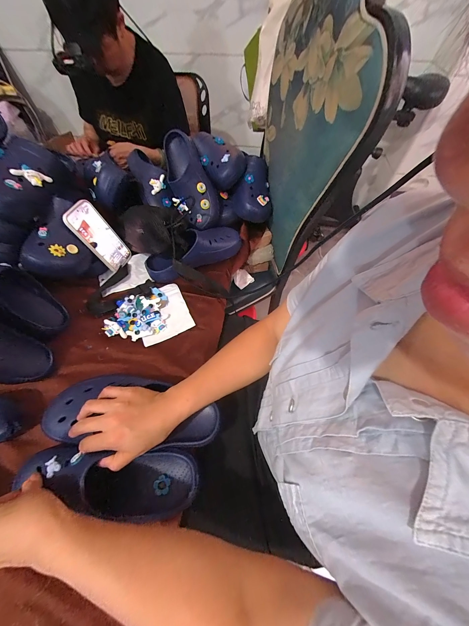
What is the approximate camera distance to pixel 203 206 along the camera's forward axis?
62.9cm

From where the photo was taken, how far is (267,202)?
661 mm

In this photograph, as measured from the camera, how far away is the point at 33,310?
1.526 ft

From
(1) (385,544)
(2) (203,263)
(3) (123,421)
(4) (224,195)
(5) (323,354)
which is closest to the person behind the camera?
(1) (385,544)

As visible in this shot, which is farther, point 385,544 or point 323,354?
point 323,354

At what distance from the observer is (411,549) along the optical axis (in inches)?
5.52

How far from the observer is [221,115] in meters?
1.350

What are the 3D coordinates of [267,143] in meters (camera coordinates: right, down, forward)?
(0.099, -0.503, 0.682)

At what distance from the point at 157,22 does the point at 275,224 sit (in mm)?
1210

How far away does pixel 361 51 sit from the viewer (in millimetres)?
349

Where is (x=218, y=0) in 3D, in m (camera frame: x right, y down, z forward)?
(-0.071, -1.414, 1.039)

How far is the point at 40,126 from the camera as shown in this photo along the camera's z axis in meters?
1.466

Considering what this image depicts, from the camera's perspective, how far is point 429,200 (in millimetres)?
202

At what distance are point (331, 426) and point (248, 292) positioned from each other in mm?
599

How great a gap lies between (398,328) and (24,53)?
2185mm

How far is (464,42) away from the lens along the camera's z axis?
1013mm

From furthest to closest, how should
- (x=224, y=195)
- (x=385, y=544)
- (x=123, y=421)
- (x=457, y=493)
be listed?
1. (x=224, y=195)
2. (x=123, y=421)
3. (x=385, y=544)
4. (x=457, y=493)

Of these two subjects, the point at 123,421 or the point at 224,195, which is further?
the point at 224,195

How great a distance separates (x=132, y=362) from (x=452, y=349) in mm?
491

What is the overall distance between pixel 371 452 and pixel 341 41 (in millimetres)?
589

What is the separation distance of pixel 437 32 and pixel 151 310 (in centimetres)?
170.2

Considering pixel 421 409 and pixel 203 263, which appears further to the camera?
pixel 203 263

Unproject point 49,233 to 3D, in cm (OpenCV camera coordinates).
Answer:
(-39.3, -16.8, 48.7)
